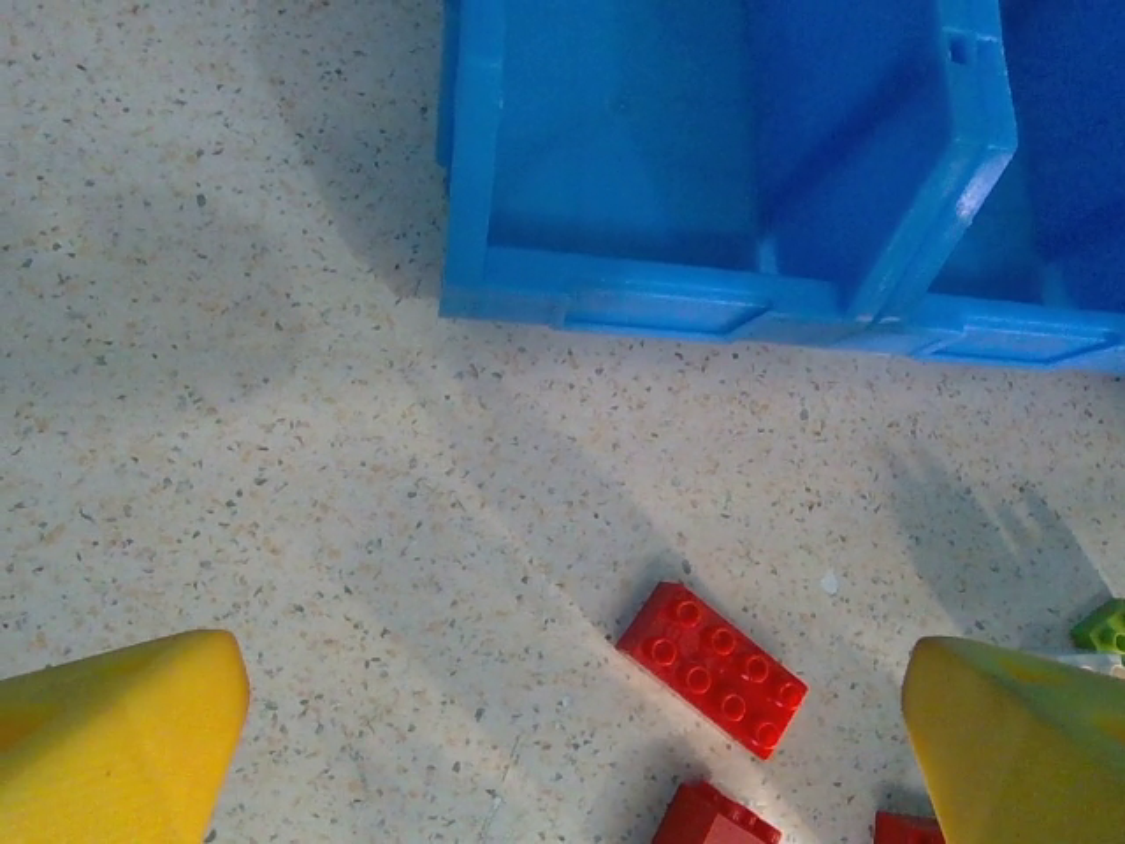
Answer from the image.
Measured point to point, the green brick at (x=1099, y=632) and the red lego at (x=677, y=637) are 8 inches apart.
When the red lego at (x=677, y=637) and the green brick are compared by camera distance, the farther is the green brick.
